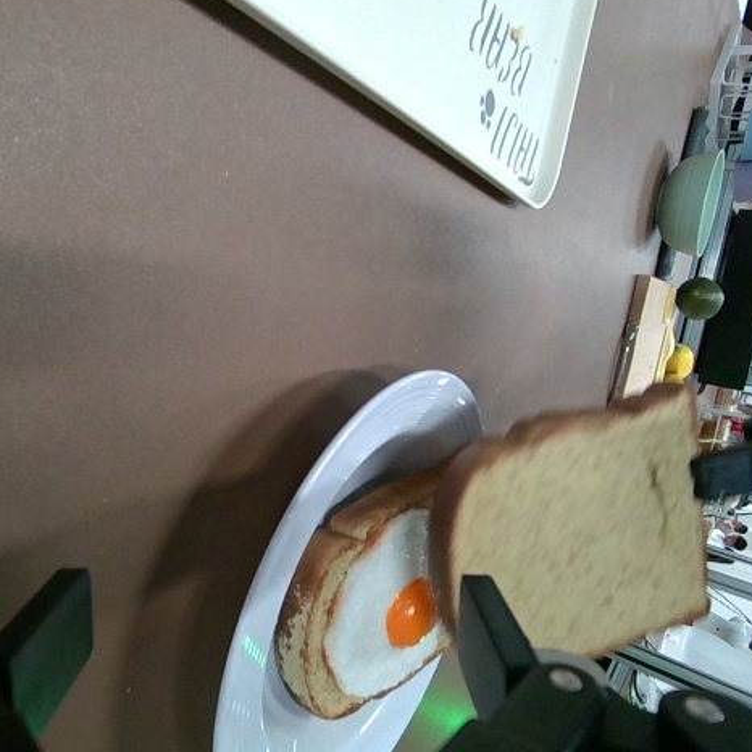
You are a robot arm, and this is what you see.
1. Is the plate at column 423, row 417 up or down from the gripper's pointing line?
up
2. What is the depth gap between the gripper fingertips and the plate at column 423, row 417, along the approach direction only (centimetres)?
about 12.5 cm
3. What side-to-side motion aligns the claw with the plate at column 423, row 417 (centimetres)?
right 6.0 cm
